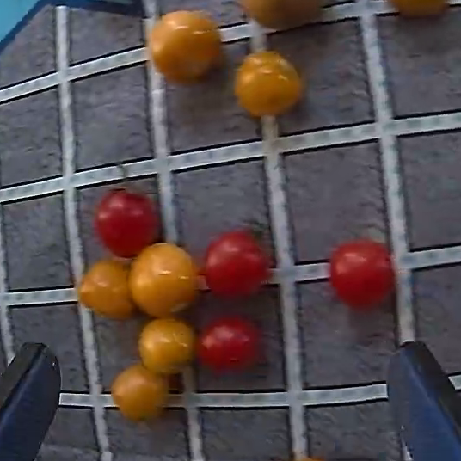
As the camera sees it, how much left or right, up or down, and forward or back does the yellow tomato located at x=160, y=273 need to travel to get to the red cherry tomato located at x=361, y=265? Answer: right 2.4 in, up 0.1 in and back 0.6 in
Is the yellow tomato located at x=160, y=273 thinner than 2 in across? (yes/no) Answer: yes
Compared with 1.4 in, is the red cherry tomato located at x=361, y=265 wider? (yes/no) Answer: no
